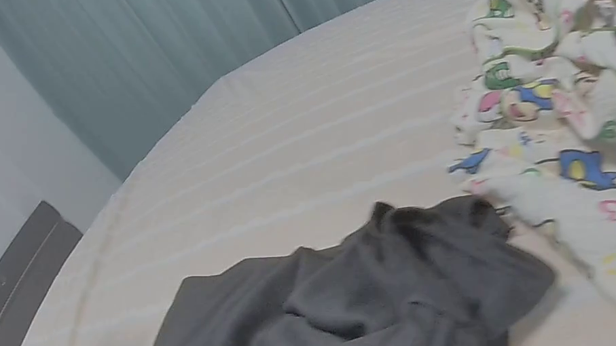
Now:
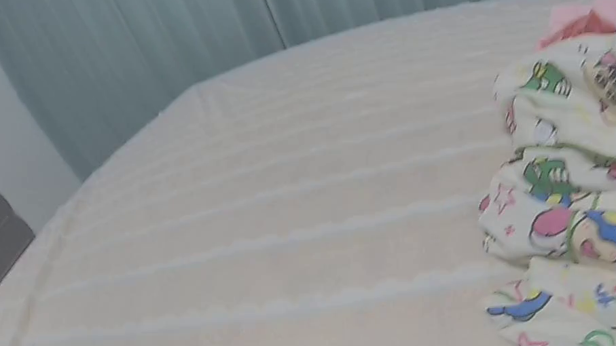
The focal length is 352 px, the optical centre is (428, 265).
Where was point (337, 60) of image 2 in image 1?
[347, 34]
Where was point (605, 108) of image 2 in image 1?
[539, 19]
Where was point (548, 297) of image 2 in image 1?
[488, 150]
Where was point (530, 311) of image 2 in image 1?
[476, 162]
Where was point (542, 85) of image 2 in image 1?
[495, 14]
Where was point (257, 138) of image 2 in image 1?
[282, 104]
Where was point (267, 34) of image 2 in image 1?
[282, 23]
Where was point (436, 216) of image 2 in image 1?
[421, 127]
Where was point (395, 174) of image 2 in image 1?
[392, 106]
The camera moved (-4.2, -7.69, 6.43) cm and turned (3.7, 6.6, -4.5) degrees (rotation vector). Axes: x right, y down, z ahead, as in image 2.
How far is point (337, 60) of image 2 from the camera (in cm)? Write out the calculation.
Same point in image 1: (347, 34)
Lens distortion: too large to triangulate
Estimated depth ≈ 70.2 cm
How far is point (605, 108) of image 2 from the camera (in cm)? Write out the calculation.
Same point in image 1: (539, 19)
Lens distortion: too large to triangulate
Estimated depth ≈ 21.2 cm
